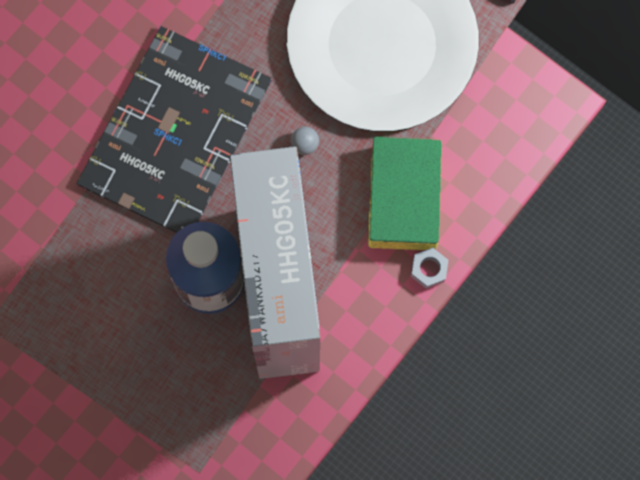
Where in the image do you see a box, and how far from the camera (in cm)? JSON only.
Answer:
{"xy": [276, 262], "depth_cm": 144.6}

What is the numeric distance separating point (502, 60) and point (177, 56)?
32.2 centimetres

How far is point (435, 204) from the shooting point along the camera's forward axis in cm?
162.8

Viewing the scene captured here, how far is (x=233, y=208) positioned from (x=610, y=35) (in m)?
0.991

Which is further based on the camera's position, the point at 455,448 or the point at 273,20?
the point at 455,448

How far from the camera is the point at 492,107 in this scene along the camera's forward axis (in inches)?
66.43

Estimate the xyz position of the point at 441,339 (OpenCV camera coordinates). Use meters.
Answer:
(0.183, 0.150, 2.572)

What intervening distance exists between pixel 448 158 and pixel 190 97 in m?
0.260

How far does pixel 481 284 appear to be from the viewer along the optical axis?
2.590 metres

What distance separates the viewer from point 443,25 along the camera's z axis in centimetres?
169.6

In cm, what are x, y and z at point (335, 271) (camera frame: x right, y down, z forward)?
(1.5, 3.0, 165.1)

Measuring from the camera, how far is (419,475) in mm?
2529

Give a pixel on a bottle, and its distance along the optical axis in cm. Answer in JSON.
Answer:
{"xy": [205, 267], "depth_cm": 152.3}

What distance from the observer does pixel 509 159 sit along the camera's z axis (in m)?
1.676

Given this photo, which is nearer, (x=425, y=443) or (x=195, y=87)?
(x=195, y=87)

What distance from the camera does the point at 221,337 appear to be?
1.637m

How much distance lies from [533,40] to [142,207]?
1171 millimetres

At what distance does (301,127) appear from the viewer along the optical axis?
1.661 m
